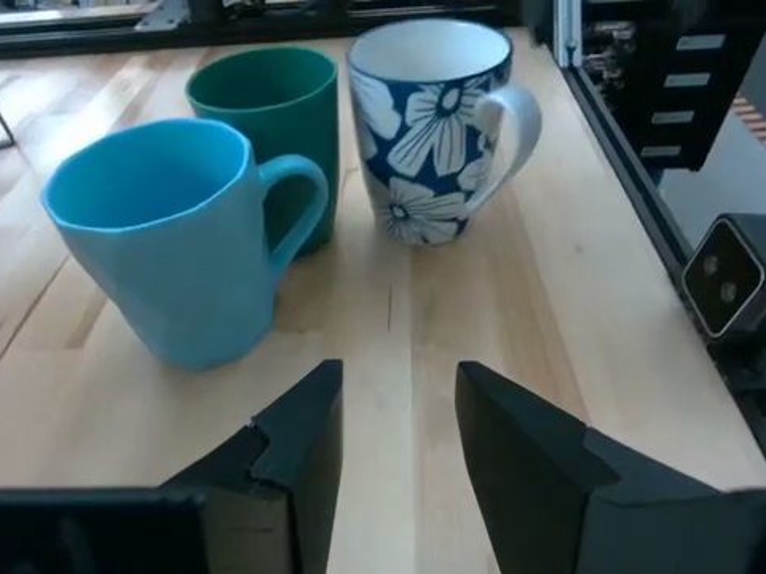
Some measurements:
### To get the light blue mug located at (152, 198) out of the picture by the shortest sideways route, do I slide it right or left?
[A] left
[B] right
[A] left

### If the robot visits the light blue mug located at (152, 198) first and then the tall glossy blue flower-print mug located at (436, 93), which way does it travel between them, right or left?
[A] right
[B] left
[A] right

